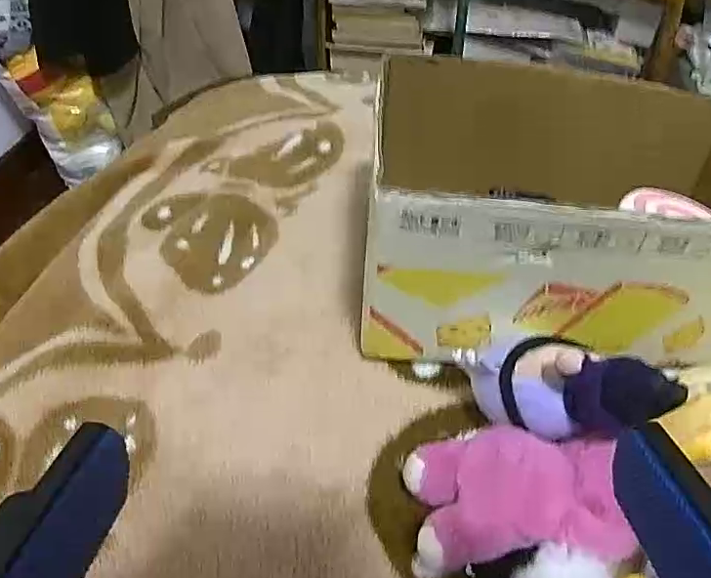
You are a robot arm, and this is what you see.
Looking at this photo, what's the depth of the spot at (650, 415), in inches? No need to be exact.
9 in
Looking at this photo, what's the depth of the spot at (623, 241), in inches? No need to be exact.
10 in
Looking at this photo, what's the depth of the spot at (500, 301), in inches? No need to be exact.
11 in
Looking at this photo, what's the depth of the spot at (291, 13), in inches? No need to be exact.
43 in
Looking at this photo, what's the depth of the spot at (500, 494), in inches? No need to be exact.
9 in
Looking at this photo, what's the depth of the spot at (13, 208), in inches? No need to be exact.
45 in
Distance between the spot at (650, 415) and the spot at (13, 208) please
Use inches. No need to be exact.
50 in
